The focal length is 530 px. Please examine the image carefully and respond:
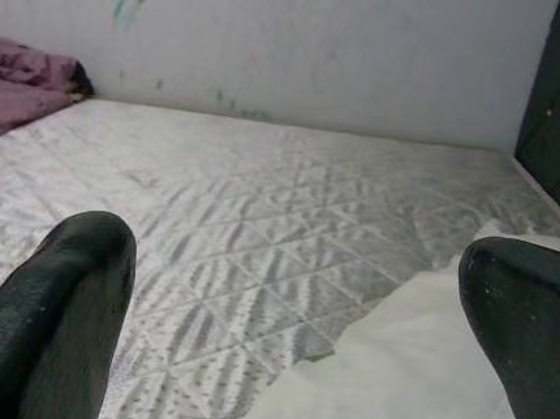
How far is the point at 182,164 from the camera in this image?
1181mm

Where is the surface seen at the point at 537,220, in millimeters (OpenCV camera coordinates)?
(531, 23, 1096)

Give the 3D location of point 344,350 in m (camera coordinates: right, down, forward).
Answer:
(0.057, 0.125, 0.465)

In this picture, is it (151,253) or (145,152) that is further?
(145,152)

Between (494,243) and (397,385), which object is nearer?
(494,243)

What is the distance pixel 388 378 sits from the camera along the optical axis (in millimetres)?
411

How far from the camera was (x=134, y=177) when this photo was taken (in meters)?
1.089

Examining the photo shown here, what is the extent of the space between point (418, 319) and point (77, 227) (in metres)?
0.429

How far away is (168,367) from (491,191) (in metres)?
0.903

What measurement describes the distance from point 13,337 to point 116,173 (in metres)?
1.083

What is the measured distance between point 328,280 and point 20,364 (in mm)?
758

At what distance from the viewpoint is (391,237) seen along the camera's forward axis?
0.960 m

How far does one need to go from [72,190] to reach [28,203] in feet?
0.297

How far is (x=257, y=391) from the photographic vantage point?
578 mm

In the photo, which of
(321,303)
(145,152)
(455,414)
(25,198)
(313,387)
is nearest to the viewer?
(455,414)

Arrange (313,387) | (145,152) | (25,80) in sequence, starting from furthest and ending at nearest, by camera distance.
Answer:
(25,80) > (145,152) > (313,387)

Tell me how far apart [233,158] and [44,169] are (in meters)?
0.418

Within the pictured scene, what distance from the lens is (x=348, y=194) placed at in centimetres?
111.9

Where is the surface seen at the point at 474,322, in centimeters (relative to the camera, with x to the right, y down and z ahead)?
(3.6, 2.1, 9.9)

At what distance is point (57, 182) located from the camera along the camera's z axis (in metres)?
1.026

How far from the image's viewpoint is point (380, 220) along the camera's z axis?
1.019 metres

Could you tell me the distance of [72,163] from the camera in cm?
112.6
